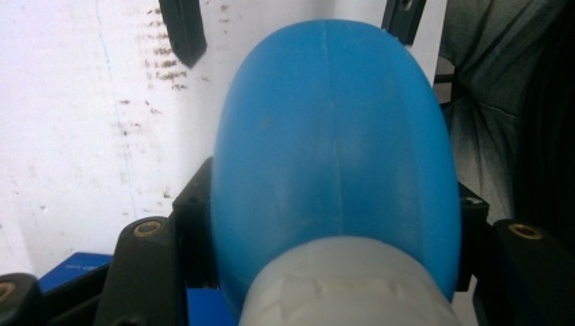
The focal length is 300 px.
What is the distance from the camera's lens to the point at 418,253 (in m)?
0.062

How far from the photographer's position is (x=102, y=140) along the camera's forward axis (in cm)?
30.2

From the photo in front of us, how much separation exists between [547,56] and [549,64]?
10 millimetres

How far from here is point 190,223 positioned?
7.8 cm

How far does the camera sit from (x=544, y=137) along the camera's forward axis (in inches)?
12.86

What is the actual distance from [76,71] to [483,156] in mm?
484

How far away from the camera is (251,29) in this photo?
255 mm

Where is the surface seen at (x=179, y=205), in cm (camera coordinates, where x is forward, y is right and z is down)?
(7.7, -2.8, 1.1)

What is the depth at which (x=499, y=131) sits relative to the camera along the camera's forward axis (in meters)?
0.380

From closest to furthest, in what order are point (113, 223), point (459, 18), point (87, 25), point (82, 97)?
point (87, 25), point (82, 97), point (113, 223), point (459, 18)

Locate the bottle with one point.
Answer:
[332,136]

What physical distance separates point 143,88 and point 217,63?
0.079 metres

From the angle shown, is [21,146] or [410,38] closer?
[410,38]

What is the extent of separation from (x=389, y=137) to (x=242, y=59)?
0.742 ft

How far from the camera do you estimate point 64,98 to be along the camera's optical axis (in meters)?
0.291

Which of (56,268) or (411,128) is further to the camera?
(56,268)

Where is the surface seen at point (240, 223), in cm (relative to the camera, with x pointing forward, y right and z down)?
(6.6, -1.1, 1.3)

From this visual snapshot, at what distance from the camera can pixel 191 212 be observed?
0.077 metres
